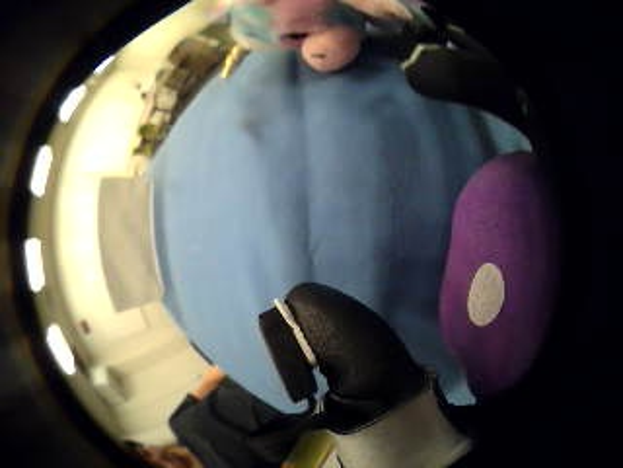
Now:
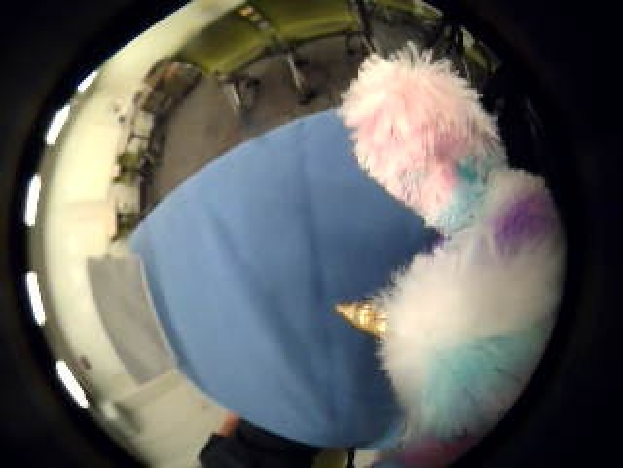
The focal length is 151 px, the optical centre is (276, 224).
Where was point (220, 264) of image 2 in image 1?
[220, 110]
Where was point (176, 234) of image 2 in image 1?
[188, 124]
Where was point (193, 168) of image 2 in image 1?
hidden
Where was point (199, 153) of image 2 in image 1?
hidden
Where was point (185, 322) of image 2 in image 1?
[175, 214]
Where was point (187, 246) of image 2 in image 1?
[196, 123]
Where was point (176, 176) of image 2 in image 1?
hidden
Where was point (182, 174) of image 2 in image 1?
hidden
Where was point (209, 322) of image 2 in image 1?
[195, 186]
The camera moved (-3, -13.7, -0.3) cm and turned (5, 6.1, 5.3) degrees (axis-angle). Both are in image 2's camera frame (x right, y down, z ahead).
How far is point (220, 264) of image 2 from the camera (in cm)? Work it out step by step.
Same point in image 1: (220, 110)
Lens distortion: too large to triangulate
Estimated depth ≈ 13.1 cm
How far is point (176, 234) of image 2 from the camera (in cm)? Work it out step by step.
Same point in image 1: (188, 124)
Lens distortion: too large to triangulate
Estimated depth ≈ 17.9 cm
